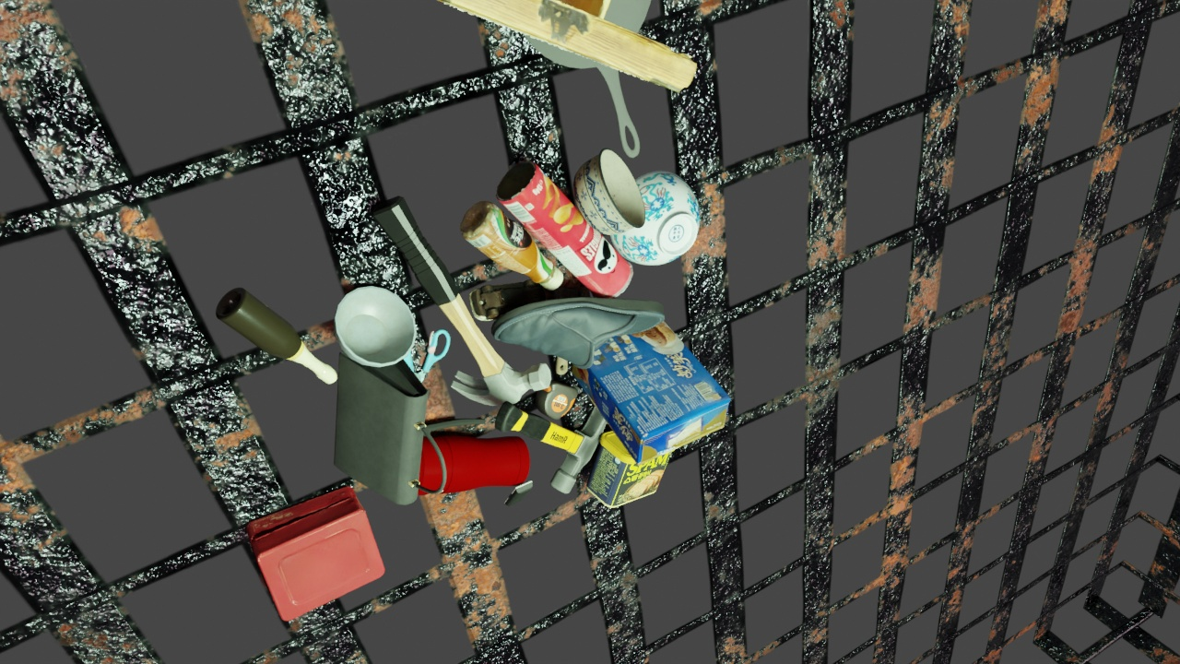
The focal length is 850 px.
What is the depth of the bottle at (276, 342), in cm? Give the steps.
Opposite edges: (222, 297), (337, 380)
Physical size ≈ 17.5 cm
Size in pixels = sqrt((337 - 222)^2 + (380 - 297)^2) = 142 px
Distance = focal length * physical size / size in pixels = 850 * 17.5 / 142 = 104.8 cm
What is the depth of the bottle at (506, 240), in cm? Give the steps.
Opposite edges: (466, 211), (560, 286)
Physical size ≈ 16.1 cm
Size in pixels = sqrt((560 - 466)^2 + (286 - 211)^2) = 120 px
Distance = focal length * physical size / size in pixels = 850 * 16.1 / 120 = 114.0 cm
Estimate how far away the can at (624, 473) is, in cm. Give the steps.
Opposite edges: (592, 460), (659, 485)
Physical size ≈ 12.0 cm
Size in pixels = sqrt((659 - 592)^2 + (485 - 460)^2) = 72 px
Distance = focal length * physical size / size in pixels = 850 * 12.0 / 72 = 141.7 cm
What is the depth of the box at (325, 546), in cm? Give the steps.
Opposite edges: (261, 574), (372, 531)
Physical size ≈ 16.8 cm
Size in pixels = sqrt((372 - 261)^2 + (574 - 531)^2) = 119 px
Distance = focal length * physical size / size in pixels = 850 * 16.8 / 119 = 120.0 cm
